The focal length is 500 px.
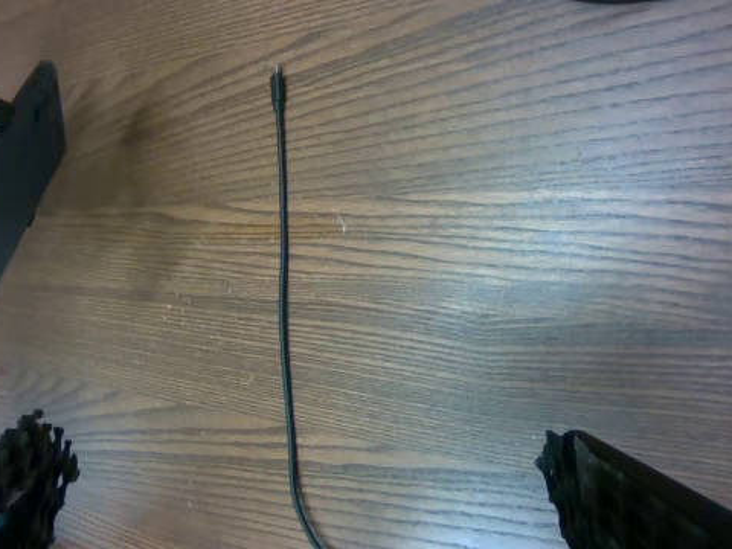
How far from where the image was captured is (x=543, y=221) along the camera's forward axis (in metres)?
0.292

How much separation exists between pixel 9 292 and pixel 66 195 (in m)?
0.133

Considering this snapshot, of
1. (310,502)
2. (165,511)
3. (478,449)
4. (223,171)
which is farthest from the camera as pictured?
(165,511)

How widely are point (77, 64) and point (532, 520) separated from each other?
1.728ft

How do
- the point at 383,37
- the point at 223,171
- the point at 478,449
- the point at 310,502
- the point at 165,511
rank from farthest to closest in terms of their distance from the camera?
the point at 165,511 → the point at 223,171 → the point at 310,502 → the point at 383,37 → the point at 478,449

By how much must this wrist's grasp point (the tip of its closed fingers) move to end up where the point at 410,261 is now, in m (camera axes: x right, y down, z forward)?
(0.038, -0.043, 0.227)

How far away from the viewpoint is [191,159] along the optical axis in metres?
0.390

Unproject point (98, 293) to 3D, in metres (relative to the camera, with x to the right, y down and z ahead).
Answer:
(-0.247, 0.018, 0.433)

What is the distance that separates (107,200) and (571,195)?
37.6 centimetres

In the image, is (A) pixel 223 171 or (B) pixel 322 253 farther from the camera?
(A) pixel 223 171

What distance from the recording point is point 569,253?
288mm

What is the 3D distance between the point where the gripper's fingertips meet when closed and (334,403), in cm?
25.4

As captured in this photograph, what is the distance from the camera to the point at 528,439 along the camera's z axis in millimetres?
296

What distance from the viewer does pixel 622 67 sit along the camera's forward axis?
27.7cm

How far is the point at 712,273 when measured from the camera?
0.264 metres

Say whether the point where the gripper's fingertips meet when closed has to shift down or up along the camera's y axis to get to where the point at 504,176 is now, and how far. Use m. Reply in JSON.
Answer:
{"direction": "up", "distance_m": 0.092}

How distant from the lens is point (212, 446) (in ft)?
1.256

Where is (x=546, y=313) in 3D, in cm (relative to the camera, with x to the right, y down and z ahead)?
(10.2, 2.2, 29.2)

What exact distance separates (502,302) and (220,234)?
21.4cm

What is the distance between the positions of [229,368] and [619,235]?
0.276 m

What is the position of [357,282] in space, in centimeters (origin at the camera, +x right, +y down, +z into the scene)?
(-0.6, 0.6, 33.6)

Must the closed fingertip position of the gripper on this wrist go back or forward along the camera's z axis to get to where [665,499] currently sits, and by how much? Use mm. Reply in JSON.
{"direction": "back", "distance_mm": 23}

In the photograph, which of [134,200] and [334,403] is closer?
[334,403]

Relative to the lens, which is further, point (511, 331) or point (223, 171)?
point (223, 171)

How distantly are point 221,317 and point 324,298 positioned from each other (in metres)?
0.091

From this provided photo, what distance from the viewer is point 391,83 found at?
326 millimetres

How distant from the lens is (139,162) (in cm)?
41.2
